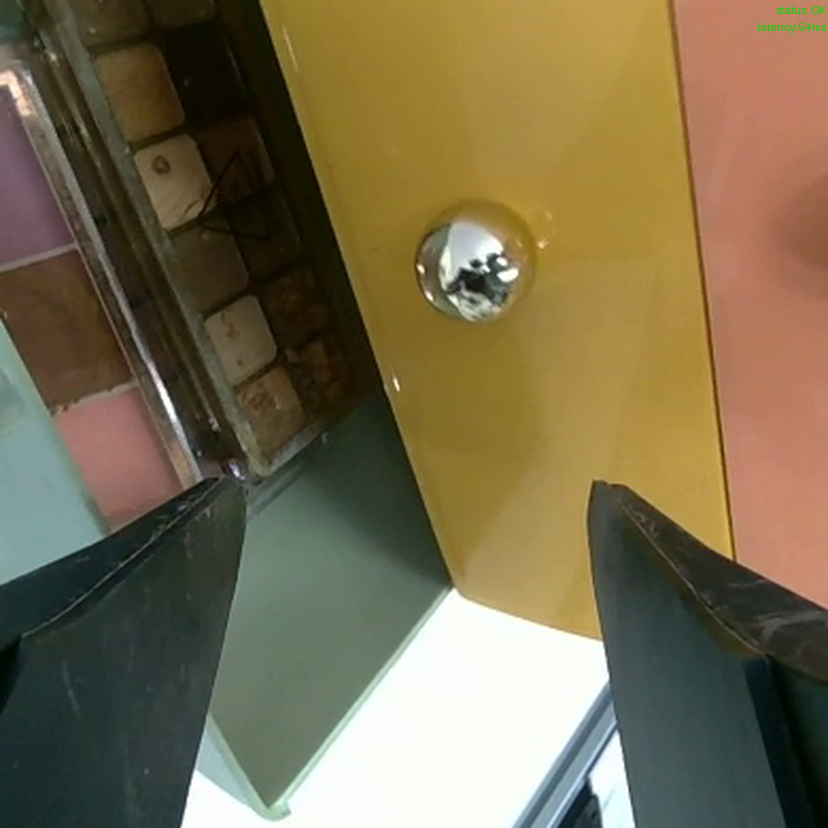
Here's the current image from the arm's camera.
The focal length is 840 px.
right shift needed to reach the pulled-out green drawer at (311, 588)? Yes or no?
No
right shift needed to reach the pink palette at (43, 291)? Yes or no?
No
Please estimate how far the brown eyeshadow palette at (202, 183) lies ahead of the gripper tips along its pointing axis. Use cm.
That'd be 8.7 cm.
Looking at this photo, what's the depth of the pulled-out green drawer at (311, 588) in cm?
Depth: 22.4 cm.
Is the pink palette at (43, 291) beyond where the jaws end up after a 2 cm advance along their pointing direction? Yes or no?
Yes
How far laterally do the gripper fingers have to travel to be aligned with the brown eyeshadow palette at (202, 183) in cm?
Around 5.3 cm to the left.
